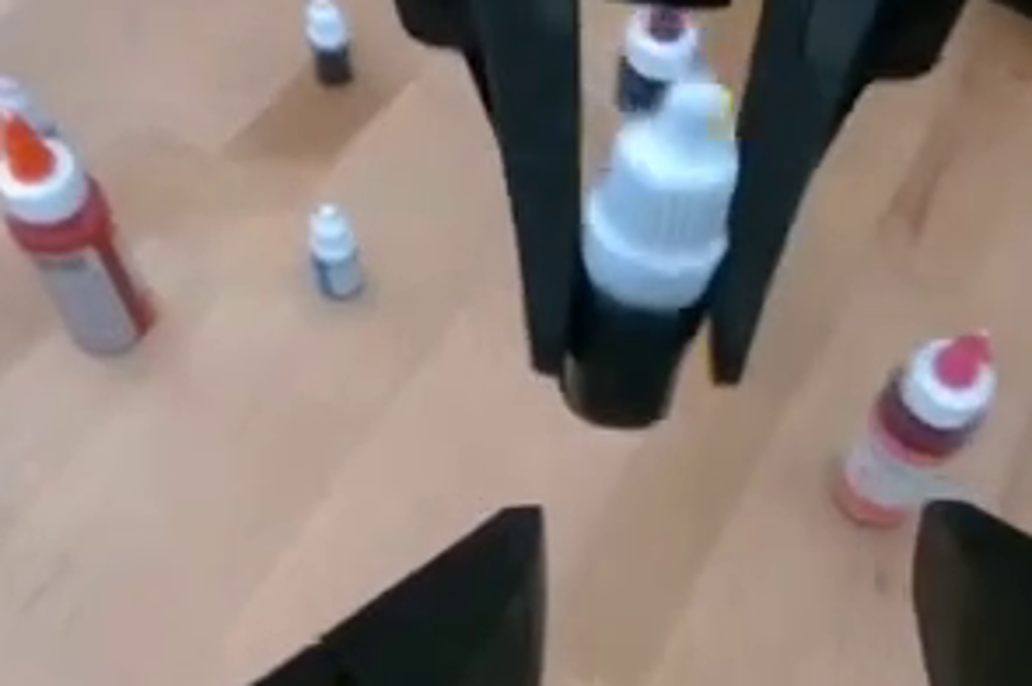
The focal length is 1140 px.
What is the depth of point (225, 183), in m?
0.508
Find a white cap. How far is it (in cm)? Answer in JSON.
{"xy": [652, 232], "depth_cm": 12.9}
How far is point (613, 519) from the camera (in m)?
0.443
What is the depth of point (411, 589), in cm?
8.4
